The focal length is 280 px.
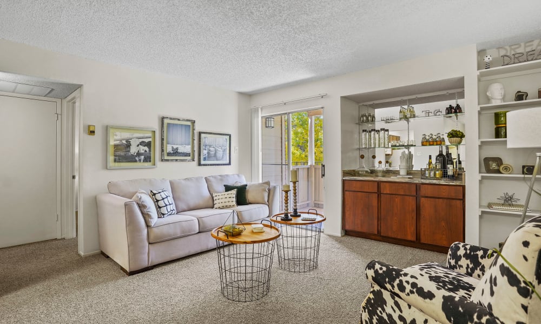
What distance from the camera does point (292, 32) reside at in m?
2.93

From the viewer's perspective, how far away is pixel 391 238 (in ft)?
13.1

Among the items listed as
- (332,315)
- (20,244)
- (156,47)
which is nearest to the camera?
(332,315)

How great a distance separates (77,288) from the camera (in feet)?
8.57

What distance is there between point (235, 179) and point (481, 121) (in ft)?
12.0

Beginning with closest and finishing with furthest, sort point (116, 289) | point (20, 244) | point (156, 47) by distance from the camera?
1. point (116, 289)
2. point (156, 47)
3. point (20, 244)

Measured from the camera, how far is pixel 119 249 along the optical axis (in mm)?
3072

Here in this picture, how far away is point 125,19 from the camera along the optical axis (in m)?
2.62

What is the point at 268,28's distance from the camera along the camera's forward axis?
111 inches

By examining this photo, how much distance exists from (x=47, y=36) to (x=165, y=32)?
1.27 m

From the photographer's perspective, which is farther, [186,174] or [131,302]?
[186,174]

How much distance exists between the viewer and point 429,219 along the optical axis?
3637mm

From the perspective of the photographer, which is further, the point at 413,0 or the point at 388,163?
the point at 388,163

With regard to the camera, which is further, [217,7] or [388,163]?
[388,163]

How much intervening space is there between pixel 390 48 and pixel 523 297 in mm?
3072

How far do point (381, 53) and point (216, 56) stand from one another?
210cm

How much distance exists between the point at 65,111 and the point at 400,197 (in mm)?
5161

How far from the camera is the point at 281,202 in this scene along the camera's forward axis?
19.4 ft

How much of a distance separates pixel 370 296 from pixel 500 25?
9.85ft

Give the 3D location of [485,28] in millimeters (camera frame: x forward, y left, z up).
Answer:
(2865, -2202, 1371)

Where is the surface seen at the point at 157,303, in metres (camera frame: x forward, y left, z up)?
(2.33, 0.94, -1.18)

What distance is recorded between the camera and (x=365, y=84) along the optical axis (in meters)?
4.18

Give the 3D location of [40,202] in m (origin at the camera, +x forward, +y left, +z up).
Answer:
(4.21, 3.46, -0.61)
